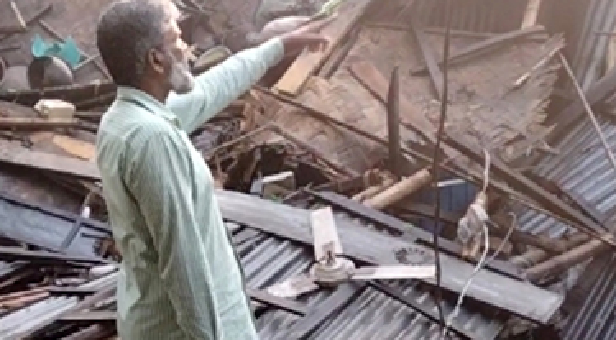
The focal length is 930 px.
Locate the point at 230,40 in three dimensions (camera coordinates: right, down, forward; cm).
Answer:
(-78, -130, 938)

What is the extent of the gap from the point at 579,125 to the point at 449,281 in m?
2.95

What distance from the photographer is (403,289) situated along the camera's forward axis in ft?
15.8

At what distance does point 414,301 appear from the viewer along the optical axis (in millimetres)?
4719

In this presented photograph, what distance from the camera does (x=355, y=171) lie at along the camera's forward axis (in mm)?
6805

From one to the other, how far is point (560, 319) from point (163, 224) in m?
3.78

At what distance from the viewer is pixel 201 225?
2648mm

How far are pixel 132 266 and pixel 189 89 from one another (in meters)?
0.58

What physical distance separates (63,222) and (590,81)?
430 cm

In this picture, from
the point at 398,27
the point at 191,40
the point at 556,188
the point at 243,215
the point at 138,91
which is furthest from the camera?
the point at 191,40

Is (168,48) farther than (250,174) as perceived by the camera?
No

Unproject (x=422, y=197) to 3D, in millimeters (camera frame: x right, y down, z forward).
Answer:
(778, 193, 6484)

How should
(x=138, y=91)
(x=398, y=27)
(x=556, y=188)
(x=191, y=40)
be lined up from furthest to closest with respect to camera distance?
(x=191, y=40), (x=398, y=27), (x=556, y=188), (x=138, y=91)

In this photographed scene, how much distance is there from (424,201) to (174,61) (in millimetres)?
3993

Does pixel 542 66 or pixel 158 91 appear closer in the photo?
pixel 158 91

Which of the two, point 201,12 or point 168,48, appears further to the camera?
point 201,12

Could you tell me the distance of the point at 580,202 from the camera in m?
6.42

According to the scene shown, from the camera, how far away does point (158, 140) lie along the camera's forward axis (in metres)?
2.47

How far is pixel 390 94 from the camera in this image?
598 cm

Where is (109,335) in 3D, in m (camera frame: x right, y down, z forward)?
(-1.01, 0.84, 4.63)

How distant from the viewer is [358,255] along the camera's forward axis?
5.06 metres

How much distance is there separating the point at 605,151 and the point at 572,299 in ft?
4.76

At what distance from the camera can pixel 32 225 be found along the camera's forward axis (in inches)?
261
